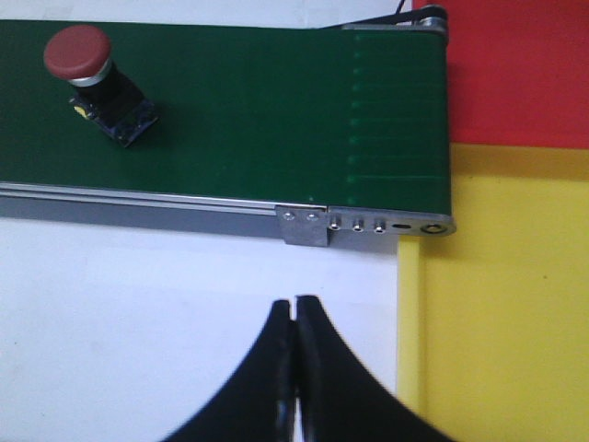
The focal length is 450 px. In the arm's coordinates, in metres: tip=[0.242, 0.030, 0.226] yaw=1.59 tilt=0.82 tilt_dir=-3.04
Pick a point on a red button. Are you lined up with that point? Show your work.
Red button: at (76, 52)
Where the gripper would land, going straight down: (329, 395)
Gap right in the image ≈ -0.128 m
Gap up in the image ≈ 0.170 m
Image right, in the arm's axes = (cos(yaw), sin(yaw)) = (cos(1.59), sin(1.59)) = (-0.019, 1.000)
Image up, in the arm's axes = (-sin(yaw), cos(yaw)) = (-1.000, -0.019)
Move = gap right · image right + gap up · image up = -0.128 · (-0.019, 1.000) + 0.170 · (-1.000, -0.019) = (-0.168, -0.131) m
New position = tip + move = (0.242, 0.030) + (-0.168, -0.131) = (0.074, -0.101) m
Distance to move = √((-0.168)² + (-0.131)²) = 0.213 m
Lined up (within 0.02 m)? 0.213 ≥ 0.02, so no
